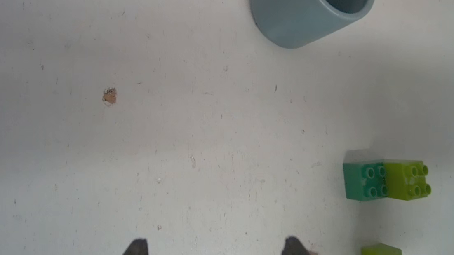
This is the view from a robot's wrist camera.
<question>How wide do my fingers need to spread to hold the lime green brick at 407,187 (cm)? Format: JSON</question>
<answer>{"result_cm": 3.6}</answer>
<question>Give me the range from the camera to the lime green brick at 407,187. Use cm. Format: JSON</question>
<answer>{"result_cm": 25.6}</answer>
